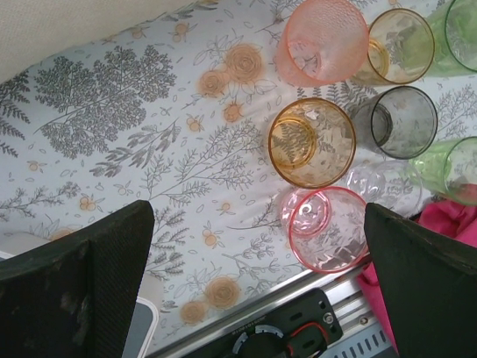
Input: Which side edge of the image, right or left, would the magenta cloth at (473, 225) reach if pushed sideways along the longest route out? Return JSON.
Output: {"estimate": "left"}
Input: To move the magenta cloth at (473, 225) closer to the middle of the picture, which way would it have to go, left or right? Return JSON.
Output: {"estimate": "left"}
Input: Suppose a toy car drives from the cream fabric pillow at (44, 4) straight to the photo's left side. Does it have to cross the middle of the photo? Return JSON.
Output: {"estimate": "no"}
